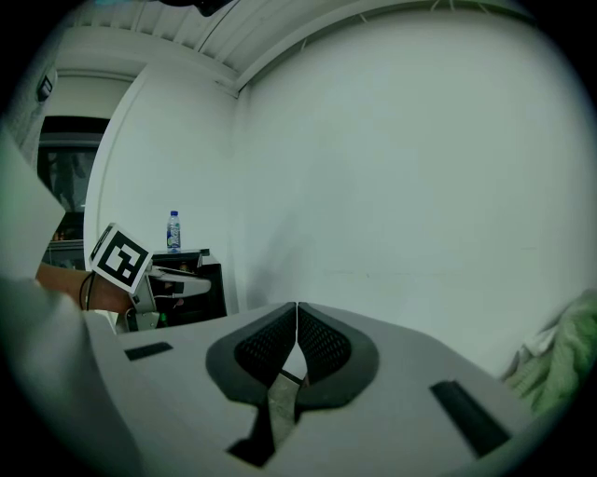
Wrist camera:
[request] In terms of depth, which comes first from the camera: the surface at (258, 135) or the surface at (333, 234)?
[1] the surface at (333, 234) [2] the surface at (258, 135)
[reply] [1]
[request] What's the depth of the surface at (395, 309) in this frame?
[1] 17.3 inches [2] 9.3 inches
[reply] [1]
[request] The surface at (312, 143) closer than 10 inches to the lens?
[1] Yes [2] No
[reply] [2]
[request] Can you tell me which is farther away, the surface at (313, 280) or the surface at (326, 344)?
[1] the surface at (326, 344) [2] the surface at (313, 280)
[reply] [2]
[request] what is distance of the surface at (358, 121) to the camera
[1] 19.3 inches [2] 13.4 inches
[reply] [1]
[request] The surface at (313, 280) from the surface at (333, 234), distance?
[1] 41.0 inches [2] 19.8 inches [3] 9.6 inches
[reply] [3]
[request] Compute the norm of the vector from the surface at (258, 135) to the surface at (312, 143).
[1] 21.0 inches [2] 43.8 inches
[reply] [1]
